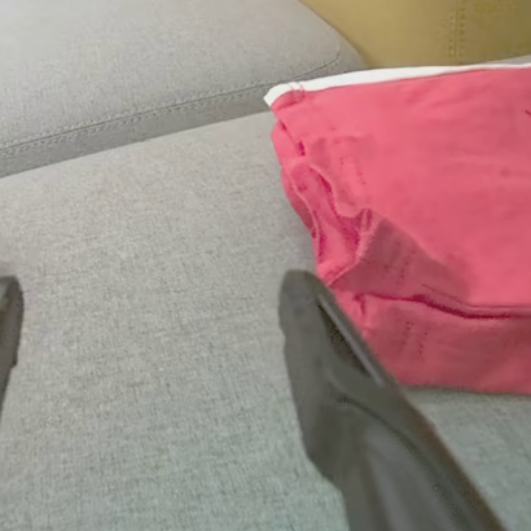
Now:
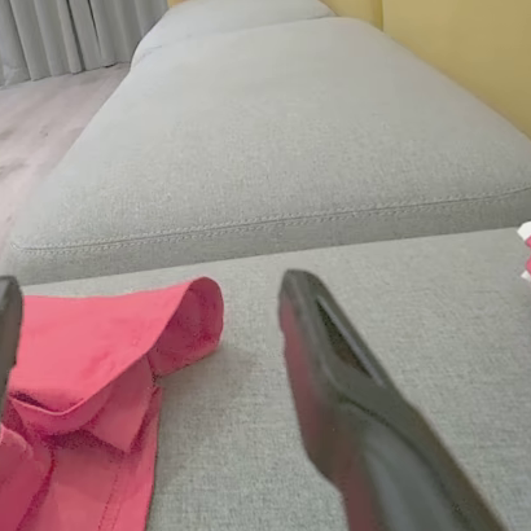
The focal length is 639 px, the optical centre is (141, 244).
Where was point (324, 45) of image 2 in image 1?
out of view
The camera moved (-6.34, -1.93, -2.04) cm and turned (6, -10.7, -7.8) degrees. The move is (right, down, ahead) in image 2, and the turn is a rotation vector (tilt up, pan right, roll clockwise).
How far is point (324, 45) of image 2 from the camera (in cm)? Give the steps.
Same point in image 1: out of view, so can't triangulate
Estimated depth ≈ 110.5 cm
